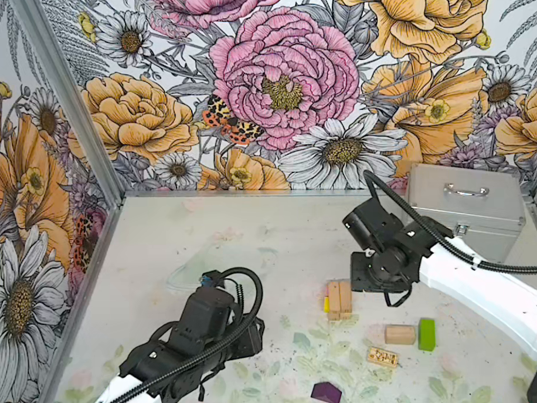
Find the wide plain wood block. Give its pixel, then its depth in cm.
(395, 334), 93.5 cm
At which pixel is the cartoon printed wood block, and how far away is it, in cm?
(383, 358), 91.7 cm
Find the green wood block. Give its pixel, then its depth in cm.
(427, 329), 94.5 cm
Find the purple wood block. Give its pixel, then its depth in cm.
(329, 393), 87.7 cm
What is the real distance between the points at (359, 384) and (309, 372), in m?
0.103
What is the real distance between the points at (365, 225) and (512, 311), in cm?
24.6
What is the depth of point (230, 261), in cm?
110.0
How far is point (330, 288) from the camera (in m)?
0.993
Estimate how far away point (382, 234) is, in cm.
65.7
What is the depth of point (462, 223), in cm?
100.1
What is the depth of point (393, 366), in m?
0.913
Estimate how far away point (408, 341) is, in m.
0.945
